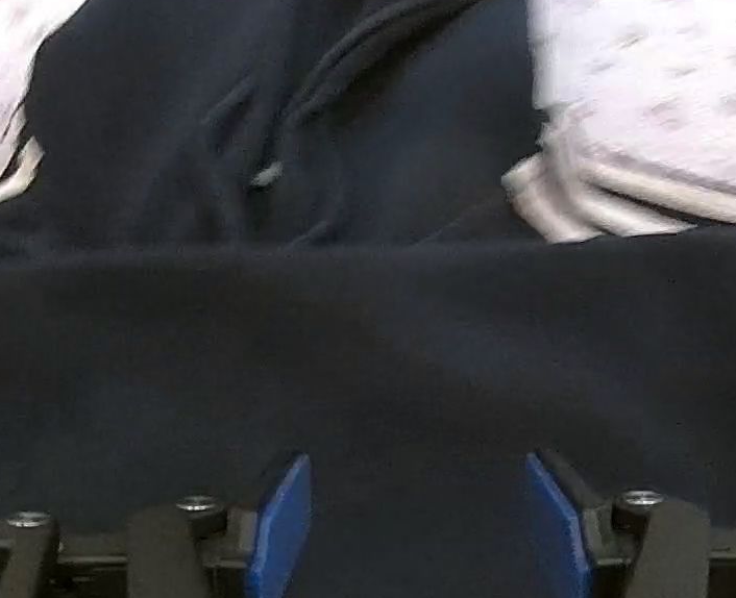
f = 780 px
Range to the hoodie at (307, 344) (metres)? 0.238
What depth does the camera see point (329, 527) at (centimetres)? 21.0
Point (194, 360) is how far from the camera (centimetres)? 23.6
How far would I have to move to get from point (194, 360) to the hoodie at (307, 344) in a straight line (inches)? 1.4
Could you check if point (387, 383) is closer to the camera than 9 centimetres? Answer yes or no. No
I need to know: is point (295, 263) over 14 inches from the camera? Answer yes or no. No
